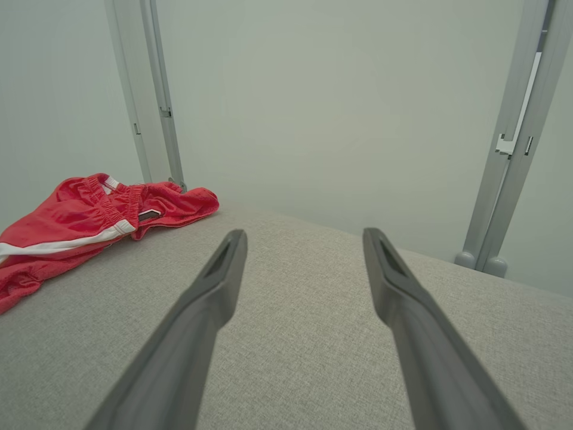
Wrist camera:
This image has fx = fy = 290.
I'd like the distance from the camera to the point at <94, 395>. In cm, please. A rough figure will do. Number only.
21
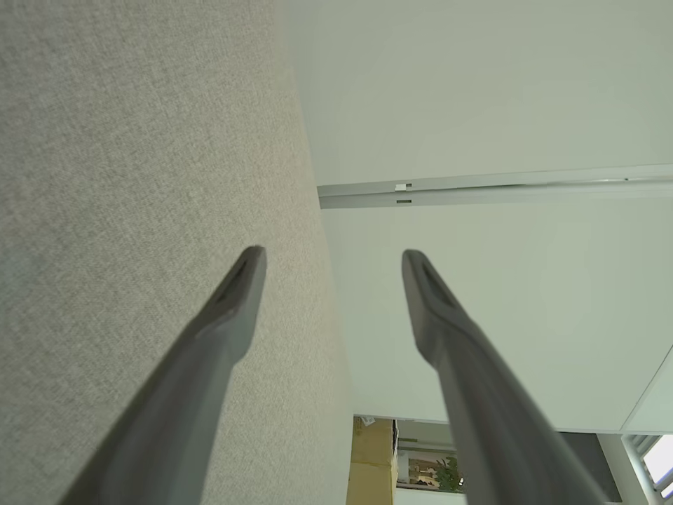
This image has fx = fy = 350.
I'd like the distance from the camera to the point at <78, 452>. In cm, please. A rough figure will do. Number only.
11
